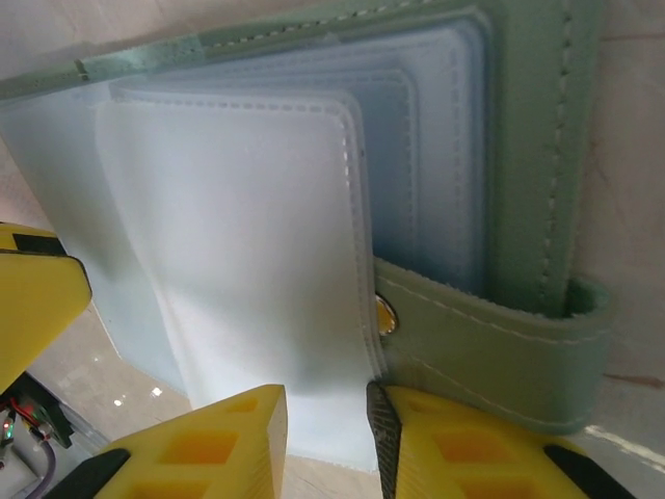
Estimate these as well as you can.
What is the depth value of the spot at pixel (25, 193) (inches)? Approx. 6.2 inches
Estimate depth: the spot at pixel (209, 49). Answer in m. Approx. 0.076 metres
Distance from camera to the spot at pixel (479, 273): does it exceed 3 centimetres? Yep
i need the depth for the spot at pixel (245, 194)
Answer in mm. Approx. 75 millimetres
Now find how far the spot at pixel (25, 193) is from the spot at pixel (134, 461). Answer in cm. Approx. 14.2 centimetres
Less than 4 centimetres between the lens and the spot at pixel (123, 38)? Nope
